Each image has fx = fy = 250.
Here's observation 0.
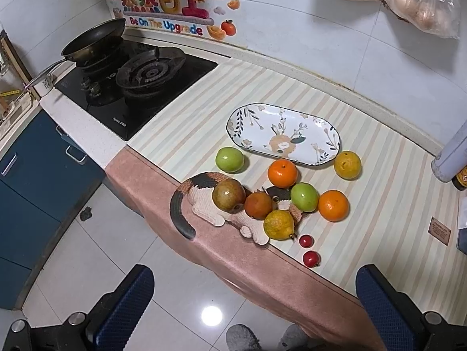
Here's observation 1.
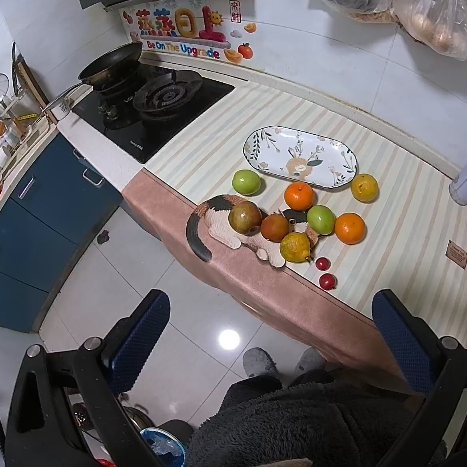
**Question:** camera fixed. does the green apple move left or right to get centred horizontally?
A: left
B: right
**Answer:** A

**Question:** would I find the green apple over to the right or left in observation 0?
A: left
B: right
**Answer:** B

